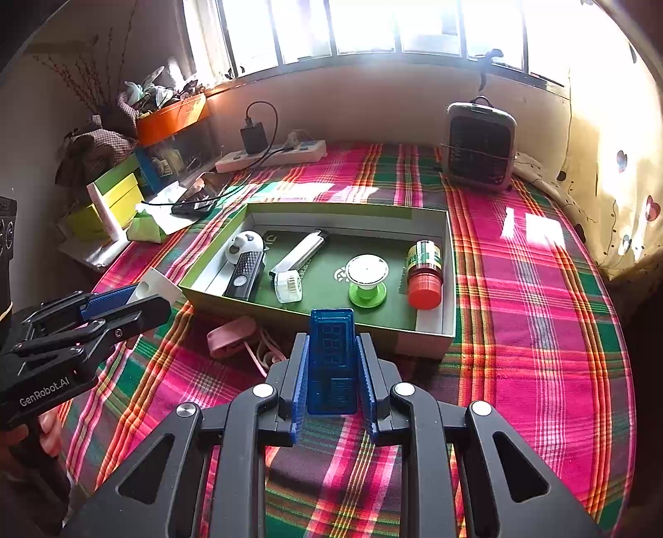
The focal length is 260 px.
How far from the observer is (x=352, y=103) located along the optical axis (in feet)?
1.552

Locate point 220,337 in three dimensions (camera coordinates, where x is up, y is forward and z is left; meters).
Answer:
(-0.048, 0.189, 0.088)

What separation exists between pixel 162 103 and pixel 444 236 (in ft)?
2.276

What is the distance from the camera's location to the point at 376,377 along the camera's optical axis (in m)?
0.085

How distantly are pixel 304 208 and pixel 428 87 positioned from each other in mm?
405

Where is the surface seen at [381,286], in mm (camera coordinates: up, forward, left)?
(-8, 224, -45)

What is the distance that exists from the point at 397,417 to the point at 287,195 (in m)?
0.357

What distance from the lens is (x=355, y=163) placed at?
0.445m

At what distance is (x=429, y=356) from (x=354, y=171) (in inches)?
13.58

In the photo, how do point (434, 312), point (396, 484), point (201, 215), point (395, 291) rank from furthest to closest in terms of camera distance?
point (201, 215) > point (395, 291) > point (434, 312) > point (396, 484)

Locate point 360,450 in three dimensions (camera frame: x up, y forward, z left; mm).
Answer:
(-113, 139, -20)

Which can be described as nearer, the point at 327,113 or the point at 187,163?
the point at 327,113

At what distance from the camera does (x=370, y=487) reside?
0.118 m

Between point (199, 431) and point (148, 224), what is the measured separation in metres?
0.392

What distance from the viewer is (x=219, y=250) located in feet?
0.893

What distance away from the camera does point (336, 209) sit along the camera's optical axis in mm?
279

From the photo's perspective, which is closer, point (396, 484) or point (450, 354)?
point (396, 484)

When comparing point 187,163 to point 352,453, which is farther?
point 187,163

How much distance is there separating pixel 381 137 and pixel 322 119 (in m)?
0.145

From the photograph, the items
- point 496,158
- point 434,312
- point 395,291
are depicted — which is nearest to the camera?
point 434,312

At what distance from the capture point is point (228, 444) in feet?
0.176

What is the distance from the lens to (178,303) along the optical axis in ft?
0.827

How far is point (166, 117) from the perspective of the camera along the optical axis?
43.4cm
